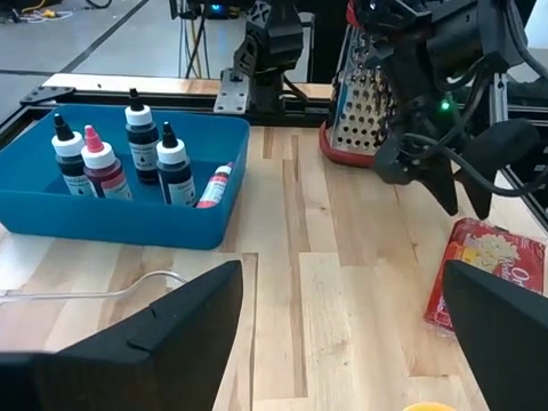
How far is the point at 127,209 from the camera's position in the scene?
0.37 metres

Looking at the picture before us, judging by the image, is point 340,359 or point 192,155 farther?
point 192,155

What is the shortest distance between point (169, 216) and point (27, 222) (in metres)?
0.16

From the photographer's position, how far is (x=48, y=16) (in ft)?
12.56

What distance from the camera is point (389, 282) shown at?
37.2 centimetres

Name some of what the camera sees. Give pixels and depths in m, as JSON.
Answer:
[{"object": "metal grater", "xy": [356, 109], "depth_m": 0.487}, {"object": "packet", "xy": [504, 254], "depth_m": 0.374}]

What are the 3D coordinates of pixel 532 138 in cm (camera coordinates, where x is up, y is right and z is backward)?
(6.1, 23.5, -31.1)

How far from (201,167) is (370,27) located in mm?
281

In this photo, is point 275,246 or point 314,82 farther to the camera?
point 314,82

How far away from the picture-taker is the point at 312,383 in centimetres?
29.7

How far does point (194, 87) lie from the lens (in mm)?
701

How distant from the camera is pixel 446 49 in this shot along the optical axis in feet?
1.04

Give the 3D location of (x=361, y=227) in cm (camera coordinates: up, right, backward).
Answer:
(-2.7, 10.5, -43.4)

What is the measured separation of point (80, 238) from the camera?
41.6 cm

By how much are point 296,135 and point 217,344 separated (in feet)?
1.74

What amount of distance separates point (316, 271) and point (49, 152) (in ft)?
1.20

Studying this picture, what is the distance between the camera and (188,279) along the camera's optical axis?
0.38 m

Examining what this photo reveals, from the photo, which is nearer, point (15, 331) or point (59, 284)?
point (15, 331)
